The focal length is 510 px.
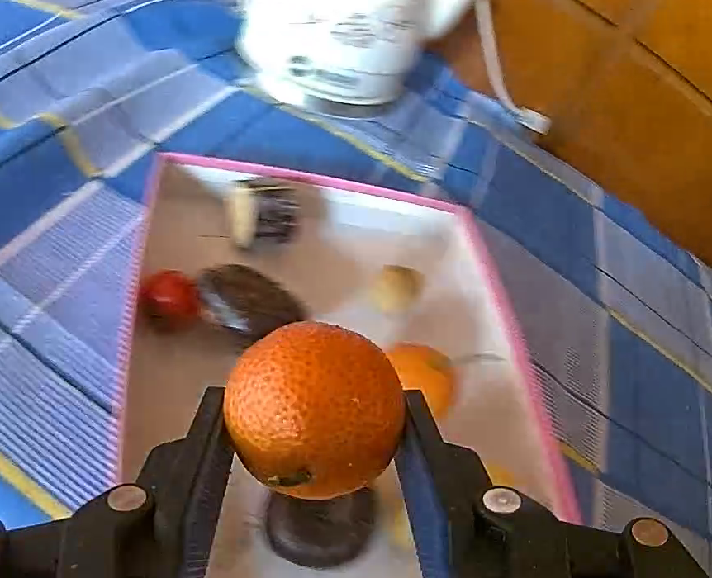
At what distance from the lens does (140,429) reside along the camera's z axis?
0.182 meters

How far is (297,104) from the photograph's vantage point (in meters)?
0.383

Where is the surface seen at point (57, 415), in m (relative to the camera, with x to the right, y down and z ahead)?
(-0.117, 0.052, 0.172)

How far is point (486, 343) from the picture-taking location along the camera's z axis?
0.908 ft

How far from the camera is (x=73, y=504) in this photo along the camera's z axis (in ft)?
0.507

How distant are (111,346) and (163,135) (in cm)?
16.3

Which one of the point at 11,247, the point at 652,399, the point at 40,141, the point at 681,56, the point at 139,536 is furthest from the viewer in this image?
the point at 681,56

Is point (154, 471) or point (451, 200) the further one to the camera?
point (451, 200)

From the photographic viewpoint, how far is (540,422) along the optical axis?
23.2cm

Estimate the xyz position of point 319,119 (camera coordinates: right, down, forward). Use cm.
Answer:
(-2.7, -13.1, 37.8)

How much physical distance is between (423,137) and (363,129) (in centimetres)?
6.4

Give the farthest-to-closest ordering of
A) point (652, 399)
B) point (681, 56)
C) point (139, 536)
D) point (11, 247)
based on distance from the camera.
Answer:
point (681, 56), point (652, 399), point (11, 247), point (139, 536)

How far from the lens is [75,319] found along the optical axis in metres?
0.202

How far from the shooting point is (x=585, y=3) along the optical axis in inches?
17.13

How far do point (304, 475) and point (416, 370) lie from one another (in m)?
0.122

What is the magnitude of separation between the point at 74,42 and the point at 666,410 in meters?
0.540

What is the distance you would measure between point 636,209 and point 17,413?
25.36 inches

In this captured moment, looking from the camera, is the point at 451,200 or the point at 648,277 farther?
the point at 648,277

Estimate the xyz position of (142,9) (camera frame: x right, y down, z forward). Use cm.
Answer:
(-18.6, -24.9, 37.2)

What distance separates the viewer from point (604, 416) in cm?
30.1

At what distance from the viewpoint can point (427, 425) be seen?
0.346 ft

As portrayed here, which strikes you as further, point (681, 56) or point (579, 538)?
point (681, 56)

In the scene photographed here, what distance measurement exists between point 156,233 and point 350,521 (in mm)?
164
